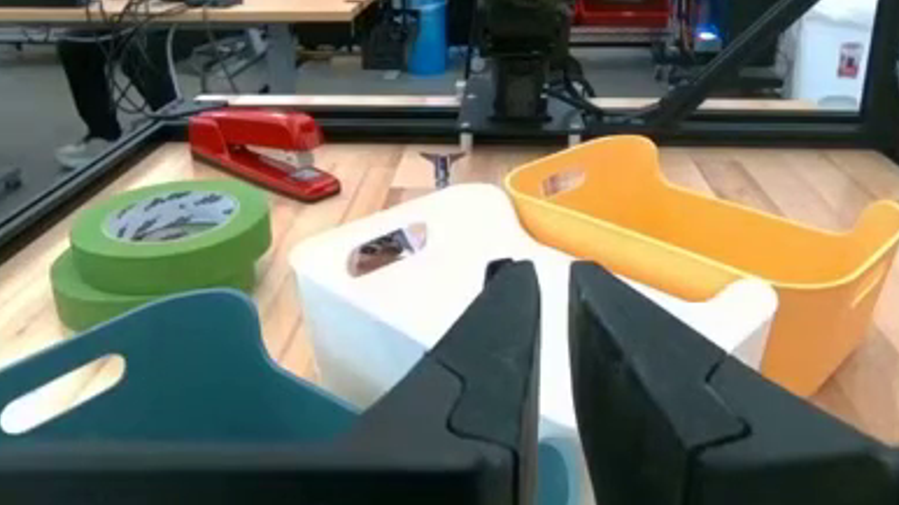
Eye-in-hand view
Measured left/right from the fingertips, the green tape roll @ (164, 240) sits 205 mm to the left.
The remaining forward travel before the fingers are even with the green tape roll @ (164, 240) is 310 mm.
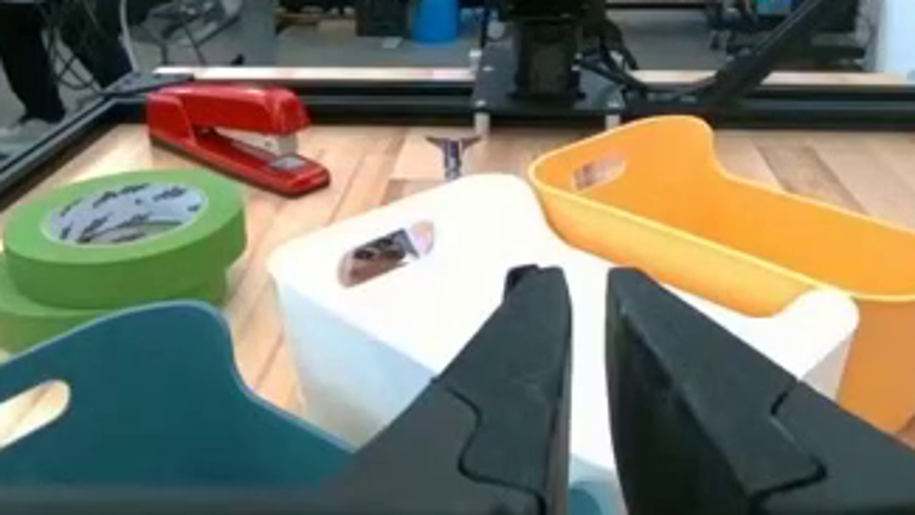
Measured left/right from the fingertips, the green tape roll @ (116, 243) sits 205 mm to the left.
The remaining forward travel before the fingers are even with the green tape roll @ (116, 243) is 310 mm.
